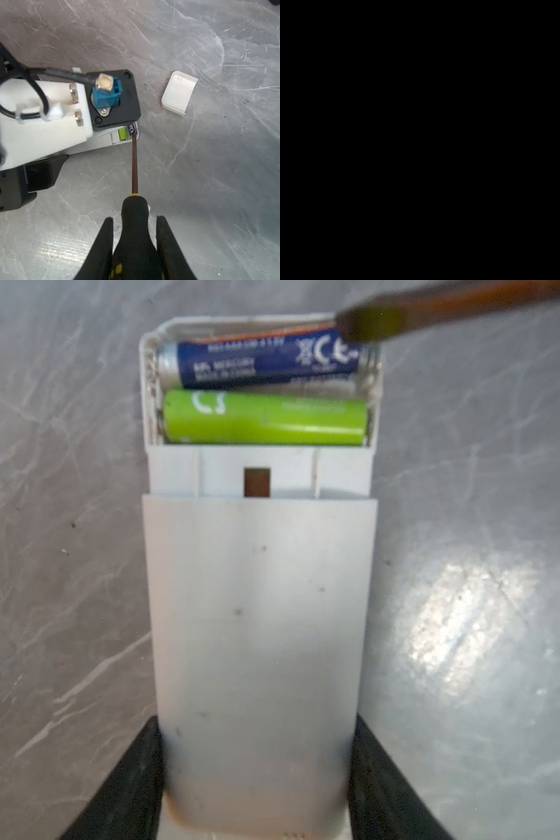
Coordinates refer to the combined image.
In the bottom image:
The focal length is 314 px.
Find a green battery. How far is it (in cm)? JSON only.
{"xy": [264, 418], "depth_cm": 6.8}
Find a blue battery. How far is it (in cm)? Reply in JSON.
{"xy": [255, 361], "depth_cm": 6.7}
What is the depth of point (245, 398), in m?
0.068
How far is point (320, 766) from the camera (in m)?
0.081
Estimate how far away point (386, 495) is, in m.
0.080
